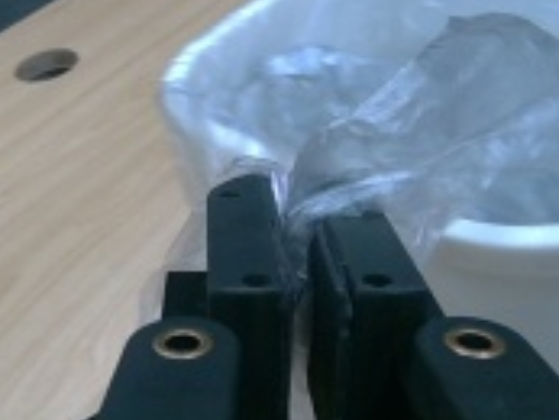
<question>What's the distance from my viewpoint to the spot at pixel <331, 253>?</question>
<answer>0.094m.</answer>
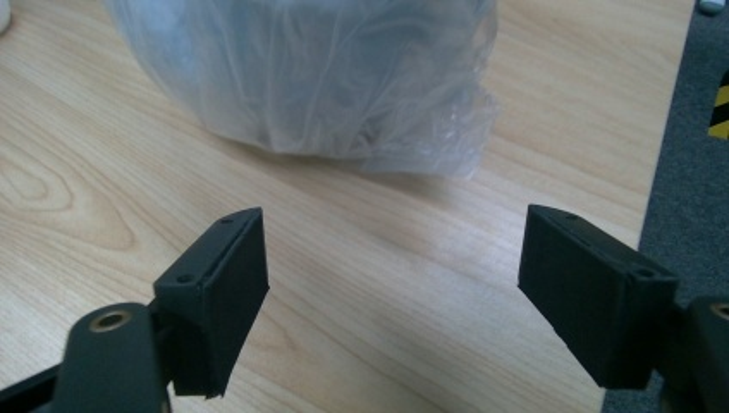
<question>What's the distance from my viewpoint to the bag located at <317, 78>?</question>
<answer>0.117m.</answer>
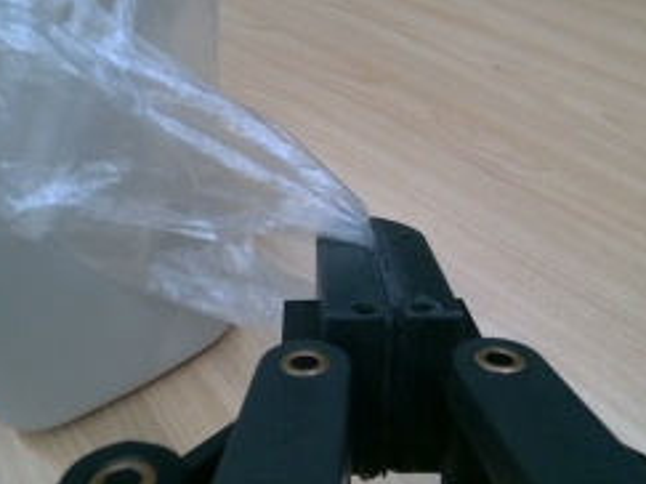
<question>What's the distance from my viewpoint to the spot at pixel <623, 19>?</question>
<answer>0.393m.</answer>
